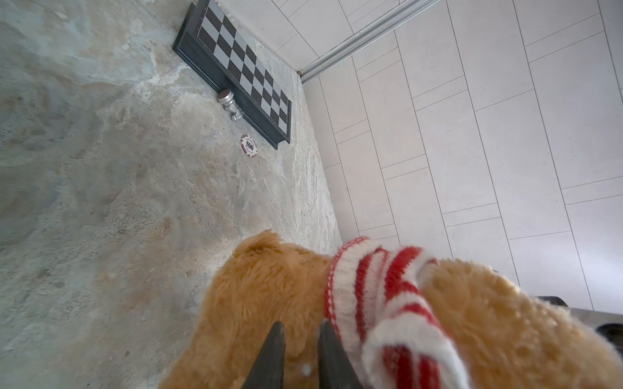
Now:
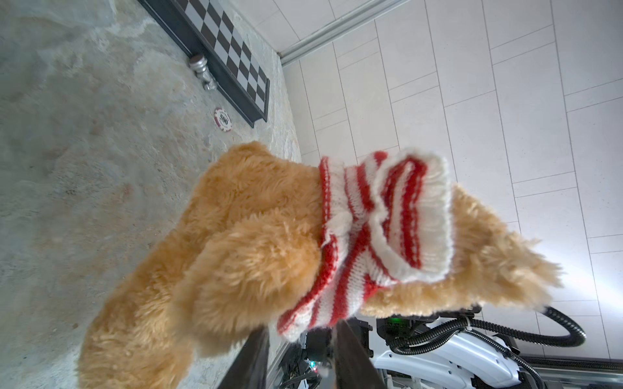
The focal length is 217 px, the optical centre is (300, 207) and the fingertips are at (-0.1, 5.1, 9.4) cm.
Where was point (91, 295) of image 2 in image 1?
[140, 324]
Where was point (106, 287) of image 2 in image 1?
[151, 316]
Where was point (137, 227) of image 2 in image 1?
[176, 258]
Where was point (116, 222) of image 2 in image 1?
[159, 255]
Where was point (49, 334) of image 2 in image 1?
[107, 362]
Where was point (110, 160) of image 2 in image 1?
[153, 198]
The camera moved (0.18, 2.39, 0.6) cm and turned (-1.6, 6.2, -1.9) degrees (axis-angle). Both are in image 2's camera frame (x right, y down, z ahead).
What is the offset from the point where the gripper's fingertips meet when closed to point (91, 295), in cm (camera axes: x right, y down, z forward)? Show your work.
In image 1: (140, 324)
Lens distortion: small, but non-square pixels can throw off triangulation
Depth ≈ 19.7 cm
Right of the camera ≈ -18.9 cm
Down from the camera ≈ 7.5 cm
Offset = (right, down, depth) - fingertips = (-18.9, 7.5, 19.7) - (-0.1, 5.1, 9.4) = (-18.8, 2.4, 10.3) cm
Would the fingertips close on that exact spot? no
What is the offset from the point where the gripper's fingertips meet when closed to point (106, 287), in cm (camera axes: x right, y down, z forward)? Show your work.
In image 1: (151, 316)
Lens distortion: small, but non-square pixels can throw off triangulation
Depth ≈ 20.7 cm
Right of the camera ≈ -18.5 cm
Down from the camera ≈ 7.1 cm
Offset = (right, down, depth) - fingertips = (-18.5, 7.1, 20.7) - (-0.1, 5.1, 9.4) = (-18.4, 2.0, 11.3) cm
Would the fingertips close on that exact spot? no
